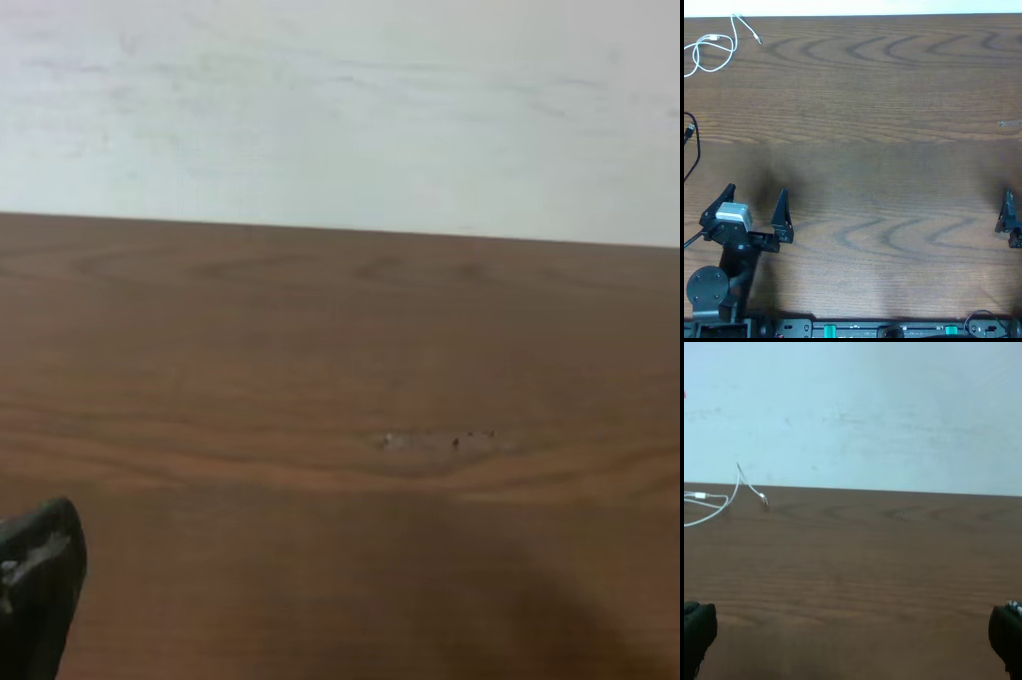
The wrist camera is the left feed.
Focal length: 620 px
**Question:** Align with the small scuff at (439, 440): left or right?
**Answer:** right

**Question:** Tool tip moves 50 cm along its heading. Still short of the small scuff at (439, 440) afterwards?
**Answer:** no

